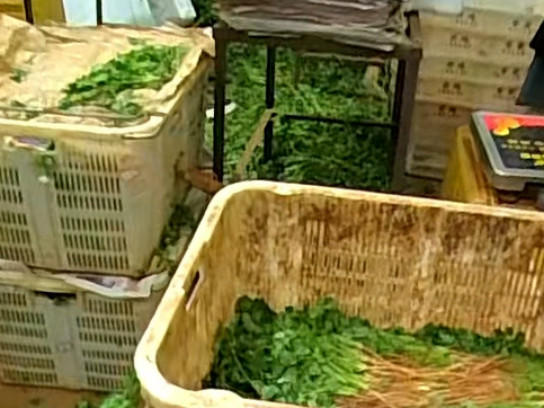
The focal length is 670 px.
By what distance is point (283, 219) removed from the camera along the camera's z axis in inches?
42.82

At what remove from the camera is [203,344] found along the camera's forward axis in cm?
98.0

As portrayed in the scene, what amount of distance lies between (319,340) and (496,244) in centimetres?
32.7

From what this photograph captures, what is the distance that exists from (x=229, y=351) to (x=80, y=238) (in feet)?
1.73

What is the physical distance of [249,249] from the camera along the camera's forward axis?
112.5 centimetres

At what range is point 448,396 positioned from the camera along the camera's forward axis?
1.03 metres

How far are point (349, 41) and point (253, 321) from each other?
2.522ft

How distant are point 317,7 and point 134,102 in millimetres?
469

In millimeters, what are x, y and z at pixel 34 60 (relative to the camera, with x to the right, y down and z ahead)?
(-563, -343, 1653)

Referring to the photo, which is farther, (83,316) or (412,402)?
(83,316)

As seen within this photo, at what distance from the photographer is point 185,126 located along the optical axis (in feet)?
5.29

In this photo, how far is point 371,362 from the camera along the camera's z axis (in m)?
1.09

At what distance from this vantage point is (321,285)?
1.14 m

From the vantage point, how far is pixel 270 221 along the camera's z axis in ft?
3.62

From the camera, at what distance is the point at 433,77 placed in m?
2.52

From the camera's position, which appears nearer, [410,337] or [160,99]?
[410,337]

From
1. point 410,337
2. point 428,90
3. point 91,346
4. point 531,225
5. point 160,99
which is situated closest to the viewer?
point 531,225

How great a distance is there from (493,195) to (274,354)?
877mm

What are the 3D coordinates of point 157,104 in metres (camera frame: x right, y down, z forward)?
(-0.228, -0.200, 1.367)

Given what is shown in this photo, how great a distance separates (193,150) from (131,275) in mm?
394

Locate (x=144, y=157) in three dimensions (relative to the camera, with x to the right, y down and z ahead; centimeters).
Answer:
(-24.2, -9.0, 131.1)

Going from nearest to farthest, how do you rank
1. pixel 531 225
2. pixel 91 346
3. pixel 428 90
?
1. pixel 531 225
2. pixel 91 346
3. pixel 428 90

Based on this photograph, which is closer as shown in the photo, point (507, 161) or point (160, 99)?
point (160, 99)
